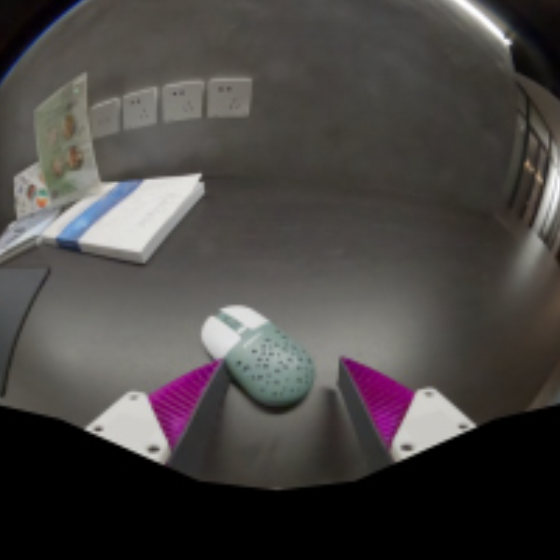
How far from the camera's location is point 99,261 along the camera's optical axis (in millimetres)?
284

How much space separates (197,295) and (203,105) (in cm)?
40.1

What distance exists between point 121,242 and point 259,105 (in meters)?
0.375

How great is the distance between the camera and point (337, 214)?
42.6 centimetres

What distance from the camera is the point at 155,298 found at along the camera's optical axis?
0.251m

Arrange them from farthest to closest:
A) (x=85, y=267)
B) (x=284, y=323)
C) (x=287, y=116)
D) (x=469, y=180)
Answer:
(x=469, y=180), (x=287, y=116), (x=85, y=267), (x=284, y=323)

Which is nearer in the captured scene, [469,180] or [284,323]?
[284,323]

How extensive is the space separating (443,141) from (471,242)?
284 mm

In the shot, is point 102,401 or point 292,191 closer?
point 102,401

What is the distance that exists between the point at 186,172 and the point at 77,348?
1.455ft

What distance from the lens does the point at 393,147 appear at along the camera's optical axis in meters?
0.483

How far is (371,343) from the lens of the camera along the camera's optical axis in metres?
0.231

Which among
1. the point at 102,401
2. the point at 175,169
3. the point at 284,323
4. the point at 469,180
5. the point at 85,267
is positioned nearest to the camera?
the point at 102,401

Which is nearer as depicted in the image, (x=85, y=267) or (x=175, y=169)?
(x=85, y=267)

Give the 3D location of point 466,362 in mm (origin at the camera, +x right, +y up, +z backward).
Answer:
(216, -99, -208)

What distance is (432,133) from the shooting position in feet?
1.469

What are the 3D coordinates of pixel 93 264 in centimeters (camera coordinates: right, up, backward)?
(-27.1, 1.9, -27.9)

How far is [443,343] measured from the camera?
0.758 ft

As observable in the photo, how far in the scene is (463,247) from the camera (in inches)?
15.80

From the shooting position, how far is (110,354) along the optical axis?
190mm

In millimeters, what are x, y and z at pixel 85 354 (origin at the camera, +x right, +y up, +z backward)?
(-199, -80, -181)

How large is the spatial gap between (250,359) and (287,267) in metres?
0.157

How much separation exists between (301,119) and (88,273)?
488 mm
